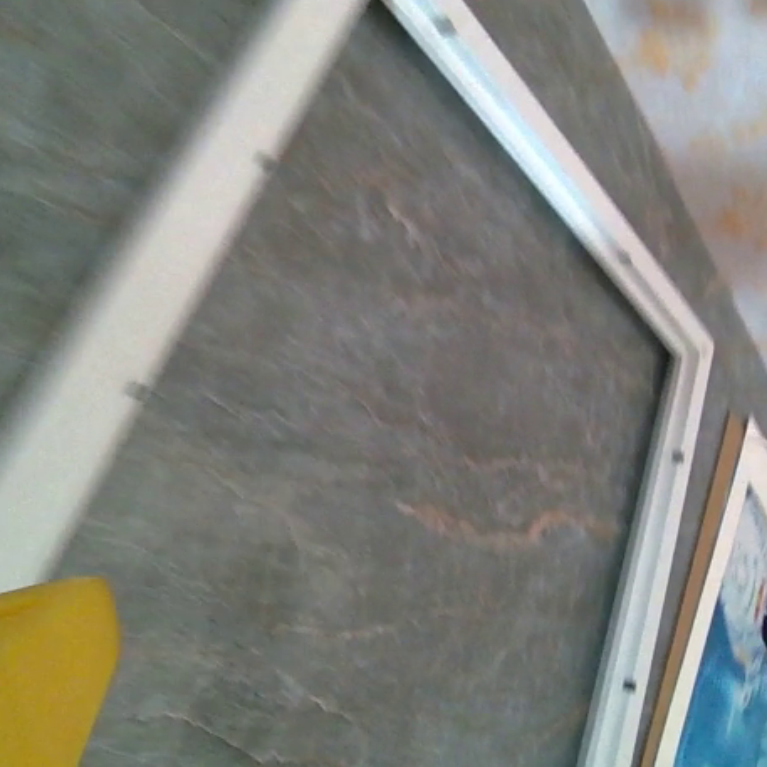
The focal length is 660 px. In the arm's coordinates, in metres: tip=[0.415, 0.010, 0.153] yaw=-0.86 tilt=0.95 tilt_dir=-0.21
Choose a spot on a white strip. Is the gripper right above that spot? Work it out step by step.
White strip: at (4, 531)
Where the gripper would land: (82, 511)
Offset right in the picture ≈ -0.025 m
Offset up in the picture ≈ 0.000 m
Picture right, in the arm's axes = (cos(yaw), sin(yaw)) = (cos(-0.86), sin(-0.86)) = (0.652, -0.758)
Picture up, in the arm's axes = (-sin(yaw), cos(yaw)) = (0.758, 0.652)
Move = offset right × picture right + offset up × picture up = -0.025 × (0.652, -0.758) + 0.000 × (0.758, 0.652) = (-0.016, 0.019) m
New position = tip + move = (0.415, 0.010) + (-0.016, 0.019) = (0.399, 0.029) m
Distance to move = √((-0.016)² + 0.019²) = 0.025 m
Lined up (within 0.02 m)? 0.025 ≥ 0.02, so no
